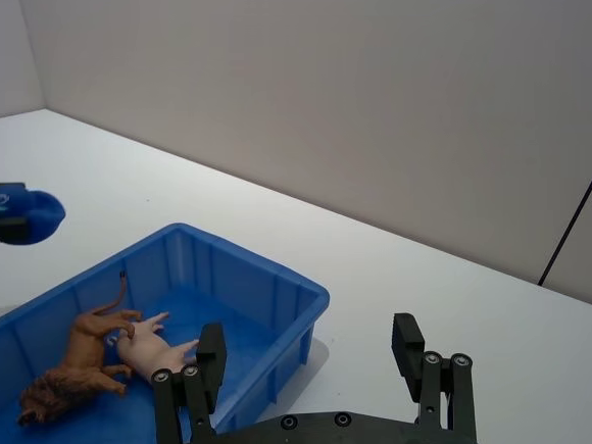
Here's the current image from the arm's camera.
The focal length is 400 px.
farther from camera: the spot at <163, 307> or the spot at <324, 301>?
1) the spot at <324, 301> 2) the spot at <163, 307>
2
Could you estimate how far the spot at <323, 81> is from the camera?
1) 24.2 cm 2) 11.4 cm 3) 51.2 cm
3
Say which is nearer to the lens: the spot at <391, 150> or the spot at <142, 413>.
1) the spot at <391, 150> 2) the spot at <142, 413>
2
